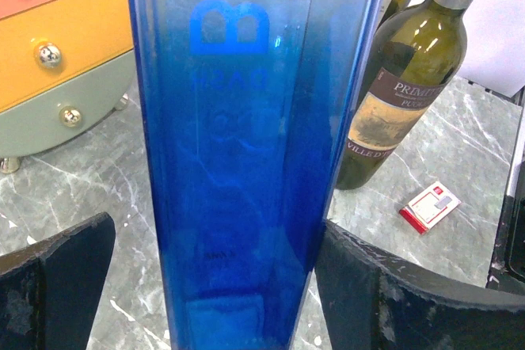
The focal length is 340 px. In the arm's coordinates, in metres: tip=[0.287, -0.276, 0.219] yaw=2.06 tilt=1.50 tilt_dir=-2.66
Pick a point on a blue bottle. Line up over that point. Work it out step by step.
Blue bottle: pixel (249, 55)
Where the gripper would land: (210, 221)
Error right in the image ≈ 0.005 m
Error up in the image ≈ 0.004 m
Image right, in the arm's axes = (cos(yaw), sin(yaw)) = (cos(2.06), sin(2.06)) = (-0.470, 0.883)
Image up, in the arm's axes = (-sin(yaw), cos(yaw)) = (-0.883, -0.470)
Move = error right × image right + error up × image up = 0.005 × (-0.470, 0.883) + 0.004 × (-0.883, -0.470) = (-0.006, 0.003) m
Goal = tip + move = (0.287, -0.276) + (-0.006, 0.003) = (0.281, -0.273) m
Length of the move = √((-0.006)² + 0.003²) = 0.007 m
Lined up before moving (within 0.02 m)? 0.007 < 0.02, so yes
